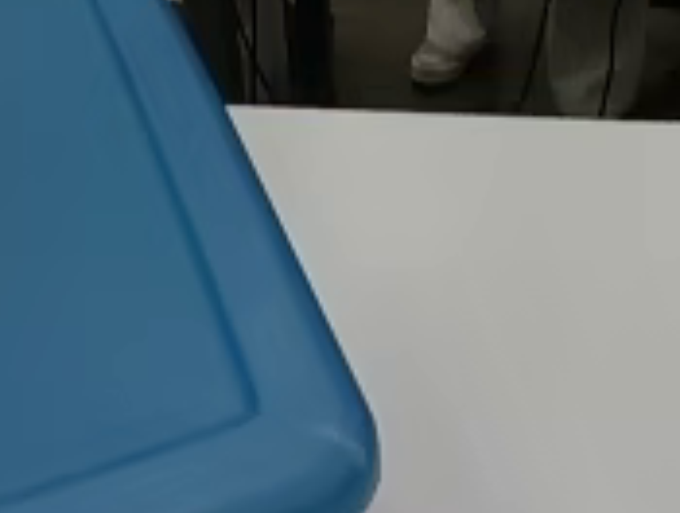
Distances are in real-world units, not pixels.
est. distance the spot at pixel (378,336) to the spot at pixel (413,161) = 15.0 centimetres
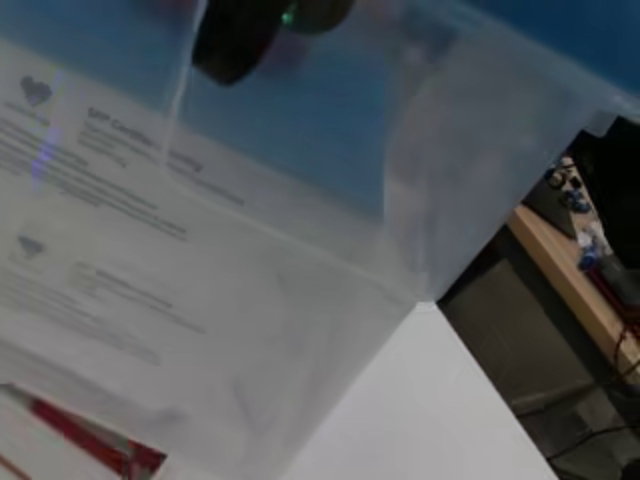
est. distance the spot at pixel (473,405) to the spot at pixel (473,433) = 3.0 centimetres
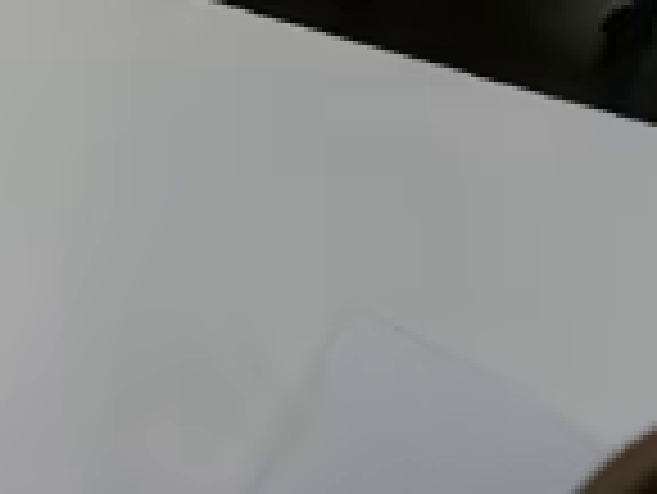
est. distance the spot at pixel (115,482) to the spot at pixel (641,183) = 28.3 centimetres
